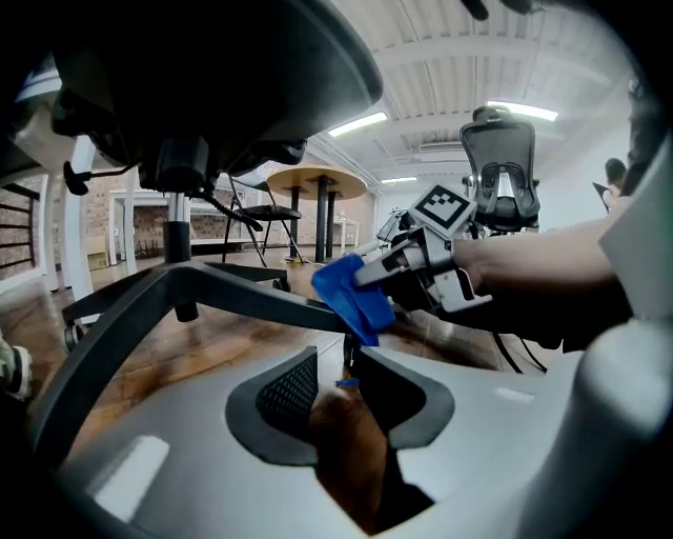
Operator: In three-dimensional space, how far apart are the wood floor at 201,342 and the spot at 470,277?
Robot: 18.8 in.
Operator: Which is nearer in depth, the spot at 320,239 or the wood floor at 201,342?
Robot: The wood floor at 201,342.
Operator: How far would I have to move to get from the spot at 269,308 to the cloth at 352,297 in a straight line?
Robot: 4.6 in.
